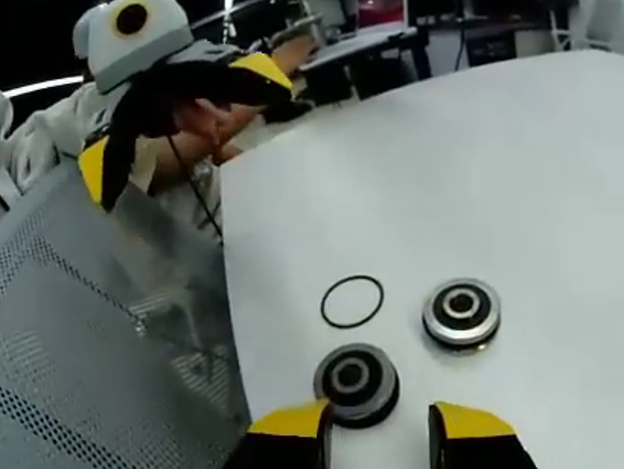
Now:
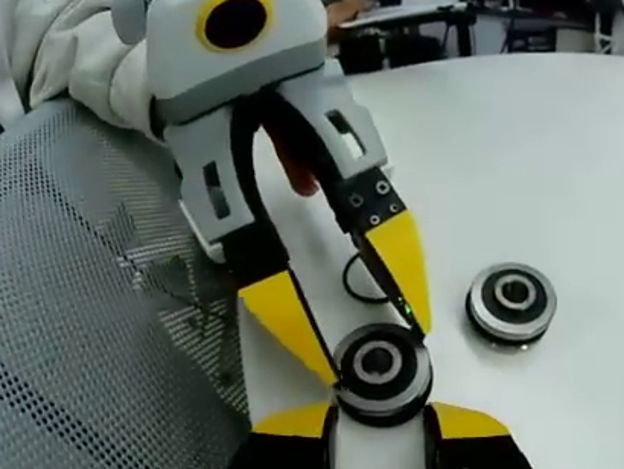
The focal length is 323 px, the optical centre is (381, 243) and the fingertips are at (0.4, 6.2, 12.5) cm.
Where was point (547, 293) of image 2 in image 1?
[490, 299]
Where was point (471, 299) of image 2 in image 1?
[425, 314]
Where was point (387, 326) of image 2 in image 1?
[356, 346]
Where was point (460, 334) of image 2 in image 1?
[420, 345]
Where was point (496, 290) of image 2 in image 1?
[445, 304]
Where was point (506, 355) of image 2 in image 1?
[463, 358]
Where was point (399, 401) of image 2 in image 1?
[371, 405]
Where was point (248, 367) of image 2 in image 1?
[247, 382]
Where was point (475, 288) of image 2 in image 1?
[428, 305]
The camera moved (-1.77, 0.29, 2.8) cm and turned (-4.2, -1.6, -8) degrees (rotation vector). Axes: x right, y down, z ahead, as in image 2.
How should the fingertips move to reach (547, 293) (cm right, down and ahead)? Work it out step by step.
In image 1: (490, 299)
Lens distortion: too large to triangulate
Estimated depth ~ 13.4 cm
Right of the camera ~ 7.7 cm
Down from the camera ~ 2.3 cm
Offset = (right, down, depth) - fingertips = (7.7, 2.3, 13.4) - (0.4, 6.2, 12.5) = (7.3, -3.9, 0.9) cm
Between the fingers? no
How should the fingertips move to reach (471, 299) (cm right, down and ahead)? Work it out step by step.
In image 1: (425, 314)
Lens distortion: small
Without the rotation = (425, 314) rotated by (4.2, 1.6, 8) degrees = (425, 296)
Disparity in x = 425 - 471 = -46 px
Pixels from centre = 425 - 381 = 44 px
Depth = (focal length * move right - pixels from centre * move ahead) / disparity = (323 * (-1.77) - 44 * 2.8) / (-46) = (-571.71 - 123.2) / (-46) = -694.91 / (-46) = 15.1 cm
Right of the camera = (x - centre x) * depth / focal length = (471 - 381) * 15.1 / 323 = 4.2 cm
Down from the camera = (y - centre y) * depth / focal length = (299 - 243) * 15.1 / 323 = 2.6 cm
Offset = (right, down, depth) - fingertips = (4.2, 2.6, 15.1) - (0.4, 6.2, 12.5) = (3.8, -3.6, 2.6) cm
Between the fingers? no
